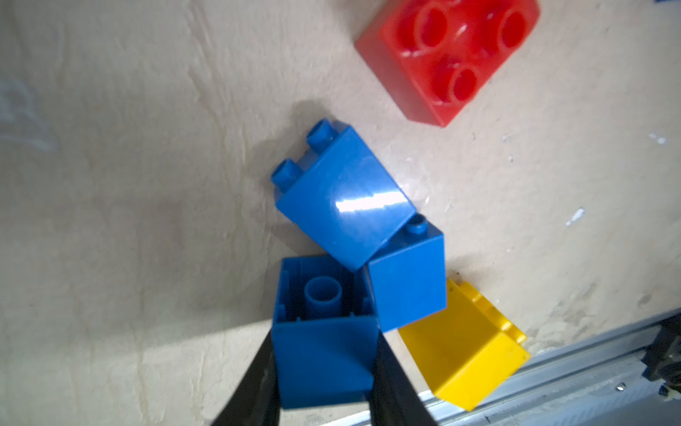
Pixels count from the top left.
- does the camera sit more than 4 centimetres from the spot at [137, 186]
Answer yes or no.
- yes
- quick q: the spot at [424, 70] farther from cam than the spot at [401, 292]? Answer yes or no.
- no
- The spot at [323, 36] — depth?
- about 7.1 centimetres
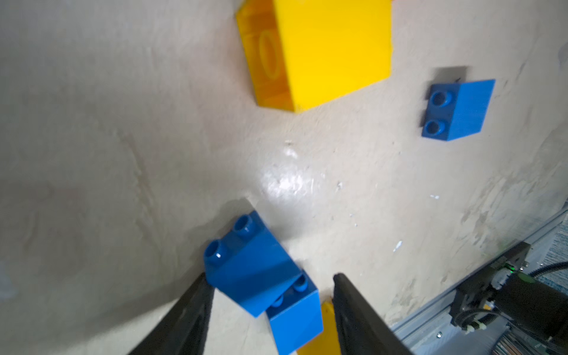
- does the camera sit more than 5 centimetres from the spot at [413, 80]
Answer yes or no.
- yes
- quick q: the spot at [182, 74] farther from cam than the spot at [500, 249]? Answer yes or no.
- no
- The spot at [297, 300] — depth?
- about 11.0 centimetres
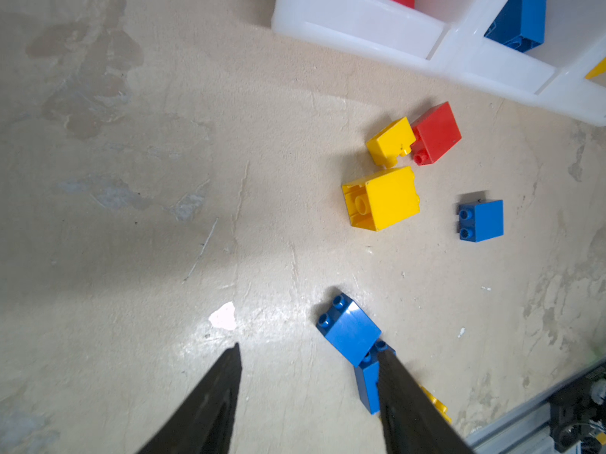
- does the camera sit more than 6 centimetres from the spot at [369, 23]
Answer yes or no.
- yes
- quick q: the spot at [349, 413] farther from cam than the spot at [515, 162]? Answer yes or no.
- no
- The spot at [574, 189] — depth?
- about 29.9 centimetres
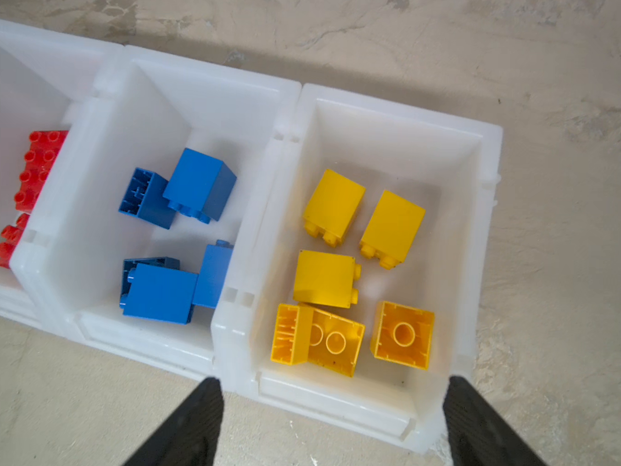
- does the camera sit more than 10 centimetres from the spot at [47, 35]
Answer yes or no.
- yes
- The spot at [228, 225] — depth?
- about 25.6 centimetres
